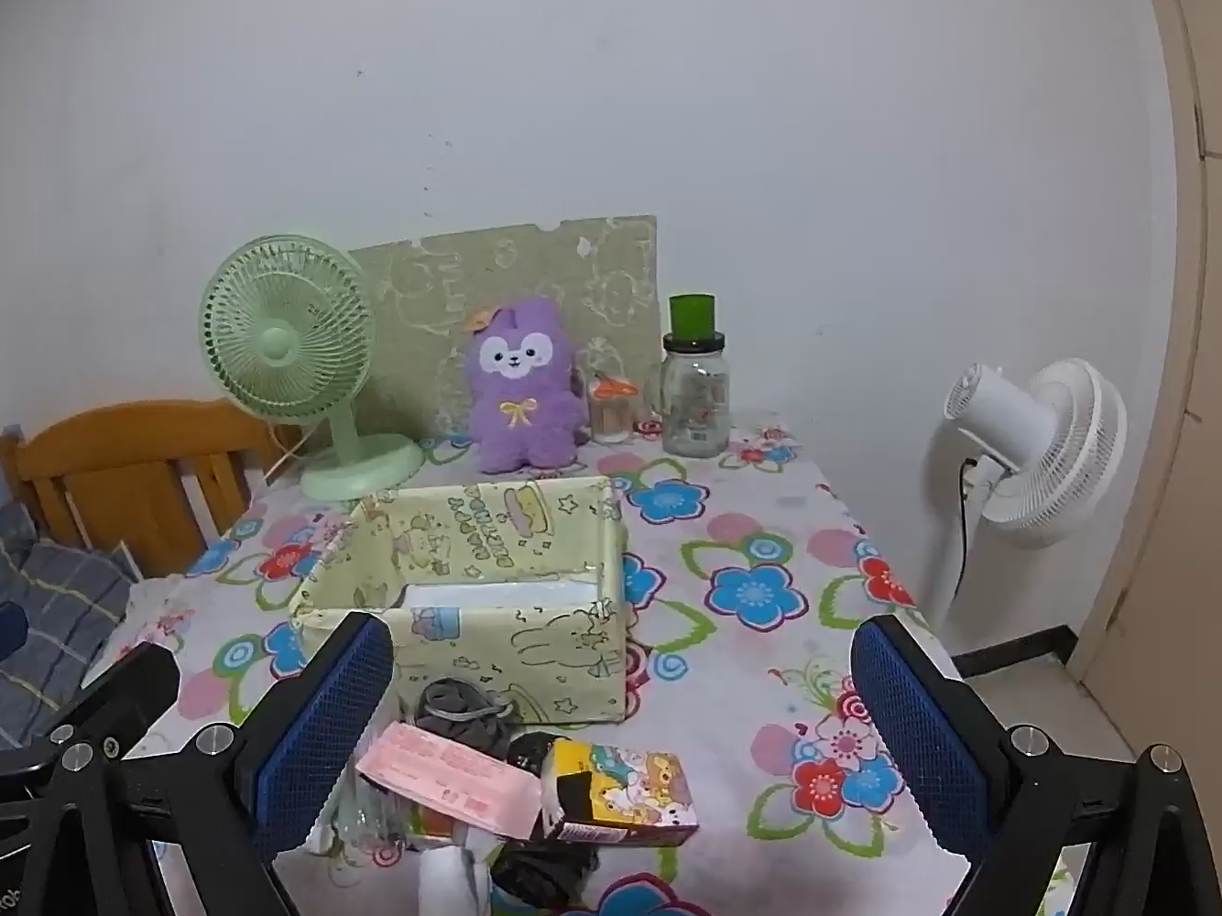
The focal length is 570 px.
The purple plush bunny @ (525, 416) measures 12.1 centimeters across.
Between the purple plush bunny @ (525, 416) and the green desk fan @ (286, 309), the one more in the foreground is the green desk fan.
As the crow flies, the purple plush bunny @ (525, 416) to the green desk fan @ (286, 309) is 30.0 centimeters.
